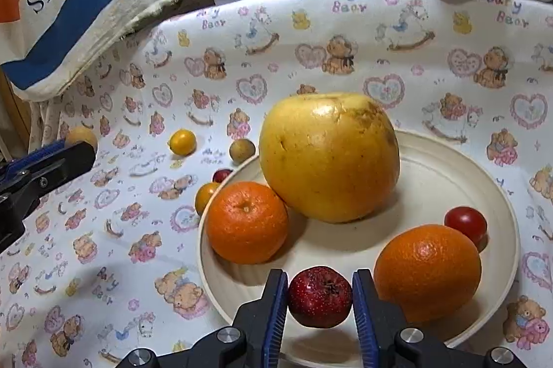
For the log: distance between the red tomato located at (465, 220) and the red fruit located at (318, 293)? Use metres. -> 0.105 m
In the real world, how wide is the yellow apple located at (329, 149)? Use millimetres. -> I'd say 83 mm.
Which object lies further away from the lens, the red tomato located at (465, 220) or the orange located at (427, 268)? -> That's the red tomato.
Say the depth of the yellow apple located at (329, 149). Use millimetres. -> I'd say 155 mm.
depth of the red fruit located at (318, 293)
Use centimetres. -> The red fruit located at (318, 293) sits about 11.4 cm away.
